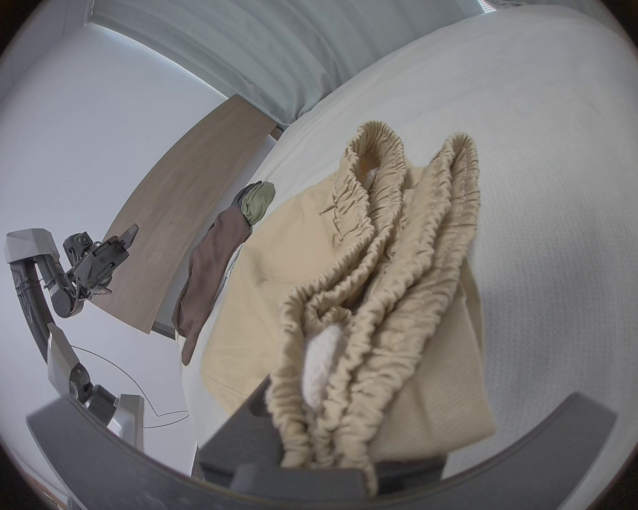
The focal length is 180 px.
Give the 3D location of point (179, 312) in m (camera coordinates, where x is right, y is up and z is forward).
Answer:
(-0.387, -0.160, 0.424)

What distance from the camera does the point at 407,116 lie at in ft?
0.57

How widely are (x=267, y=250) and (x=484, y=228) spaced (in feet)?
0.67

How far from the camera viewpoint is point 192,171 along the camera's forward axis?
0.81 m

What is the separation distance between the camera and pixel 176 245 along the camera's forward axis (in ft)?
2.41

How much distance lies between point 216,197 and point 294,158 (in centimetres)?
64.1

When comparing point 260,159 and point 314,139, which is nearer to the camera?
point 314,139

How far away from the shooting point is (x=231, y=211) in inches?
18.97

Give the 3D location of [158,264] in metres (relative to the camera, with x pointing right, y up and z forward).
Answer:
(-0.727, -0.048, 0.675)

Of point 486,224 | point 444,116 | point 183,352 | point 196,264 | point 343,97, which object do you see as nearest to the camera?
point 486,224

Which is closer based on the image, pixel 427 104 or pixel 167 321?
pixel 427 104

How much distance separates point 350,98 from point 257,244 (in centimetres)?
50.8

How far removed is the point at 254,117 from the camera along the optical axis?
3.433ft

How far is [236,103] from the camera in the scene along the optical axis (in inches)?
38.25

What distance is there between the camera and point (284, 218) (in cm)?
22.7

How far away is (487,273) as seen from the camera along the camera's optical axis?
0.224ft

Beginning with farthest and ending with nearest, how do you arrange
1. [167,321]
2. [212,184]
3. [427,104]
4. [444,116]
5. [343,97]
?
[212,184] → [167,321] → [343,97] → [427,104] → [444,116]

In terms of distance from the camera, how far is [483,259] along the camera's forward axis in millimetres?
73

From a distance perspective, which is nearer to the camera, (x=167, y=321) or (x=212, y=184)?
(x=167, y=321)

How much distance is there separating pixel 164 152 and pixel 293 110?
0.85 metres

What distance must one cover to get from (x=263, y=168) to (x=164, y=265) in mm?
639

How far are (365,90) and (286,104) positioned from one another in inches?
36.45

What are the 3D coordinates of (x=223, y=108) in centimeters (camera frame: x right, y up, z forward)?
(-62.7, 95.6, 91.6)
